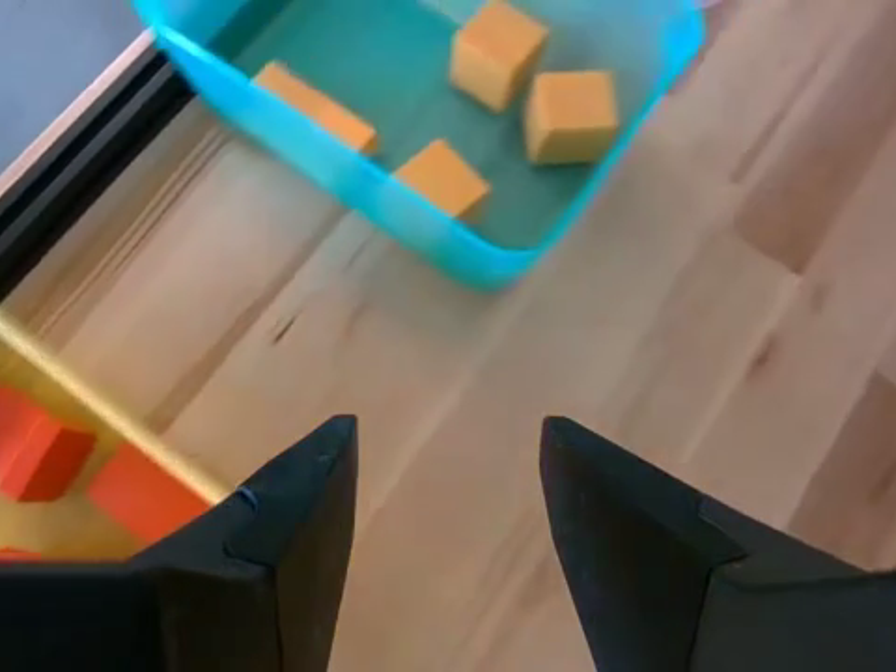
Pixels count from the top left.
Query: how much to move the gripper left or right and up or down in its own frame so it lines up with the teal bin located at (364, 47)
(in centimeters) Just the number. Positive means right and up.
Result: (-3.0, 9.0)
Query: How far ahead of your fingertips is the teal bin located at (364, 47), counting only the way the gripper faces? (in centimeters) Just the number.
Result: 22.6
